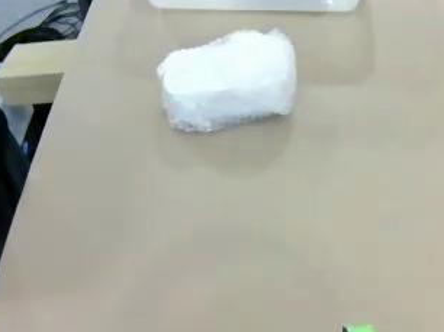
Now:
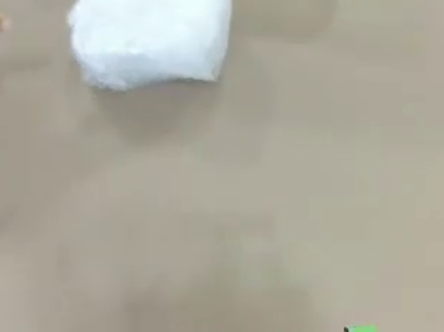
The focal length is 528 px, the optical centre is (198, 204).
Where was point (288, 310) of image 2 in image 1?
[390, 294]
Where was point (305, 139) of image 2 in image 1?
[372, 154]
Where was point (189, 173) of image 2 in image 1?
[277, 190]
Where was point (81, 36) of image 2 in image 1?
[172, 81]
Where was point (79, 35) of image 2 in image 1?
[169, 80]
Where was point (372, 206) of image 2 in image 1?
[441, 197]
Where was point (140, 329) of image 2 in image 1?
out of view
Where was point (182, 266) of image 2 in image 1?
[284, 268]
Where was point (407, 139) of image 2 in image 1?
out of view
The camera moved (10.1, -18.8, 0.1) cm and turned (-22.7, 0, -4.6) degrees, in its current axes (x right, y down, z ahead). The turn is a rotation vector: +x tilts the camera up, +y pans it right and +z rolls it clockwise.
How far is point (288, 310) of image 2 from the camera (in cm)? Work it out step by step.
Match in image 1: (390, 294)
Lens distortion: too large to triangulate
Estimated depth ~ 47.2 cm
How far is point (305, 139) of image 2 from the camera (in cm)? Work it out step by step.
Match in image 1: (372, 154)
Lens distortion: too large to triangulate
Estimated depth ~ 49.2 cm
